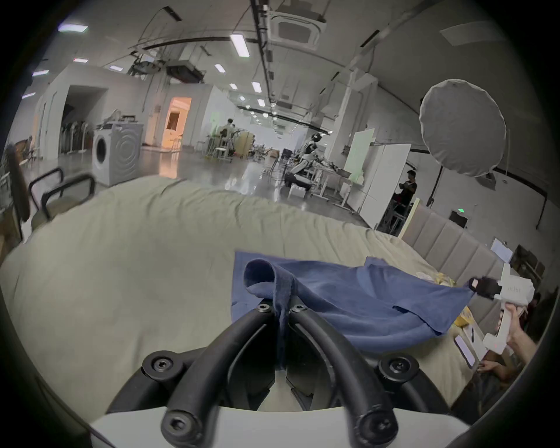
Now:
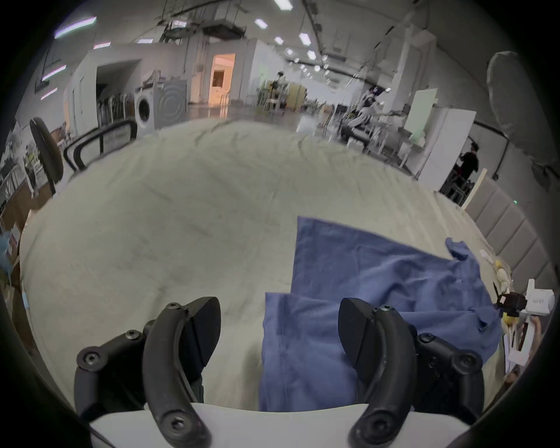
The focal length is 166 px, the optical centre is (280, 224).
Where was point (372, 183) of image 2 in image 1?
[296, 240]
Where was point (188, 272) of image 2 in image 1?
[156, 327]
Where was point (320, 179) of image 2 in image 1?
[249, 246]
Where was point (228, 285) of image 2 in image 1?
[184, 334]
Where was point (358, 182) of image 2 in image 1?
[283, 243]
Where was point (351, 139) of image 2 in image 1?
[293, 185]
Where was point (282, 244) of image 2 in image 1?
[217, 305]
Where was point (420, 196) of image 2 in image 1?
[346, 240]
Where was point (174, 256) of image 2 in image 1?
[145, 316]
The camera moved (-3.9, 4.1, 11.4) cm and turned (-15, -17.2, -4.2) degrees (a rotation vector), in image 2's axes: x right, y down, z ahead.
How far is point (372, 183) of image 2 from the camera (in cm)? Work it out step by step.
In image 1: (296, 240)
Lens distortion: too large to triangulate
Depth ≈ 44.6 cm
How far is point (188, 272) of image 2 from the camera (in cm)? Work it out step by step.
In image 1: (156, 327)
Lens distortion: too large to triangulate
Depth ≈ 17.0 cm
